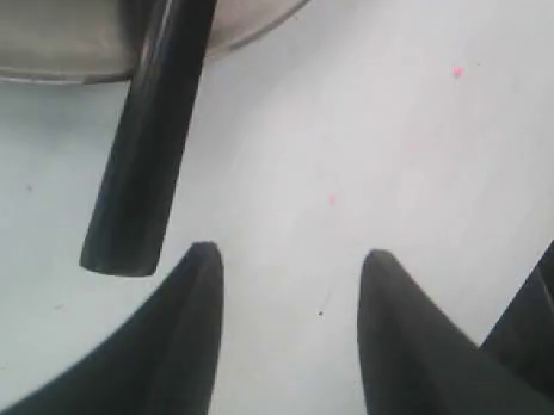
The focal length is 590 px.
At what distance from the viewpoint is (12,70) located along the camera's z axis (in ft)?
0.548

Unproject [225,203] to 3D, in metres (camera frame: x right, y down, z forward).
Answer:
(-0.022, -0.002, 0.248)

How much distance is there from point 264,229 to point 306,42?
85mm

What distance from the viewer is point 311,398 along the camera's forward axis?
1.079 ft

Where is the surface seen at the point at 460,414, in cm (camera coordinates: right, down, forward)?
(2.0, 2.3, 6.7)

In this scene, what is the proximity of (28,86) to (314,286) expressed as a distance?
0.170 meters

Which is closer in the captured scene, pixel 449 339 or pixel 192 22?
pixel 449 339

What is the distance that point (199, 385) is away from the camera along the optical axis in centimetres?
7.6

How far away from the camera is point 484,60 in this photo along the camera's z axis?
331 millimetres

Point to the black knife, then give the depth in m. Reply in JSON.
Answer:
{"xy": [158, 106], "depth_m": 0.178}

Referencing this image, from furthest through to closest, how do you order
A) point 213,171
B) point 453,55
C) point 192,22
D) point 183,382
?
point 453,55 → point 213,171 → point 192,22 → point 183,382

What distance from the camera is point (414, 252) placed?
1.139 ft

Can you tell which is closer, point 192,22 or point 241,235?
point 192,22

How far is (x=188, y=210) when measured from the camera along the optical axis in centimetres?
23.8

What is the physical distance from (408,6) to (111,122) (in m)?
0.158

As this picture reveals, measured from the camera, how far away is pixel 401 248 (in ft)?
1.108

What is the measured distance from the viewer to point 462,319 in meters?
0.406

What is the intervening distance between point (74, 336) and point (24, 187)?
62 mm
